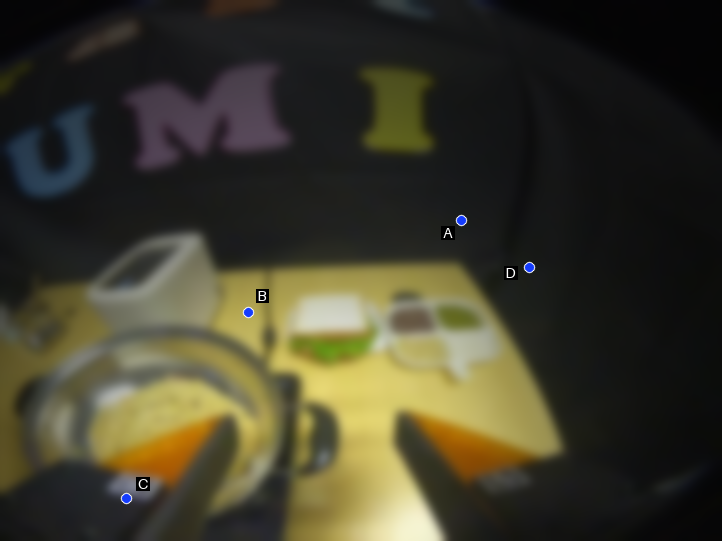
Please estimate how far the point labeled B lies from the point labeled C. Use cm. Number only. 43.6
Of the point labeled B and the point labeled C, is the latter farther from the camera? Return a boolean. false
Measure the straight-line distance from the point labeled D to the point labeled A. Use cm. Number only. 26.6
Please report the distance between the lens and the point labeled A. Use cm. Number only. 70.1
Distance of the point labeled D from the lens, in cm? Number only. 74.8
